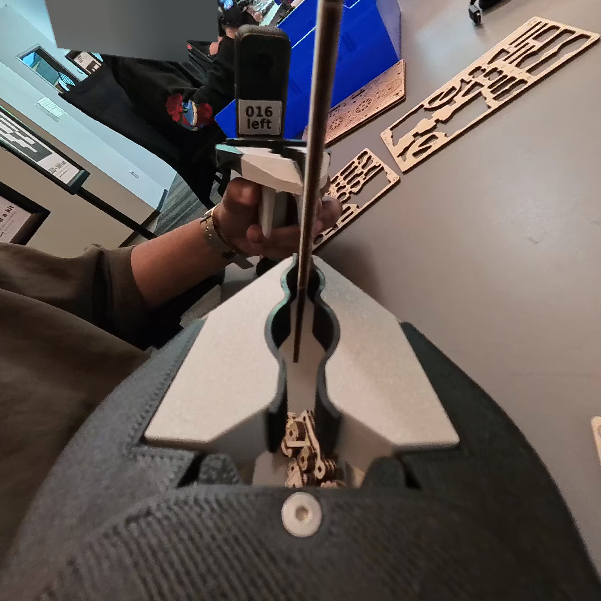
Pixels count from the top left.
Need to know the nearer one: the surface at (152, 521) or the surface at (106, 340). The surface at (152, 521)
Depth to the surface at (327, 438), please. 7.8 centimeters
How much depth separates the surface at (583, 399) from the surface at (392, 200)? 15.3 centimeters
